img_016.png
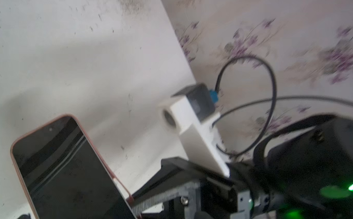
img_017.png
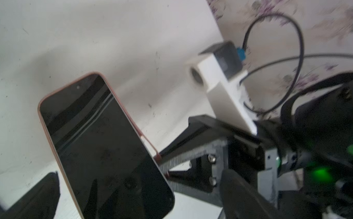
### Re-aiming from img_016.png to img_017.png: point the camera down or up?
Down.

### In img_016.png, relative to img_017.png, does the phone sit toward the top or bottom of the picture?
Bottom.

